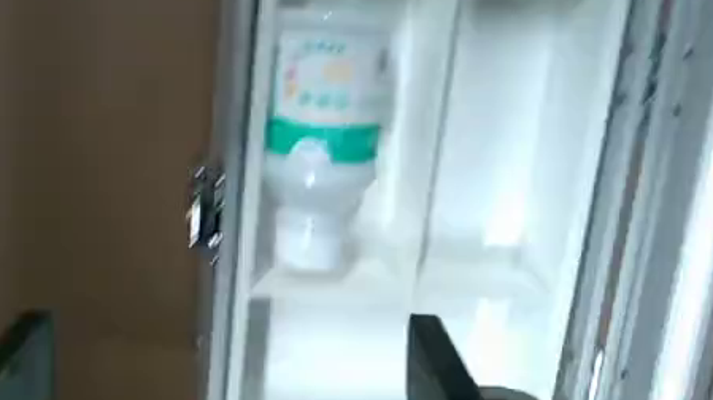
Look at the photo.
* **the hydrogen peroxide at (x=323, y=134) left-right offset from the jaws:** 2.7 cm to the right.
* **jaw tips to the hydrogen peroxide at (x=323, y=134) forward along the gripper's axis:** 6.9 cm.
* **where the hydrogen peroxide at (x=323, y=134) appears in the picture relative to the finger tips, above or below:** Above.
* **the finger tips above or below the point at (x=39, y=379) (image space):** Above.
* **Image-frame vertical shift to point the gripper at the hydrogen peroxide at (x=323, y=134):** Up.
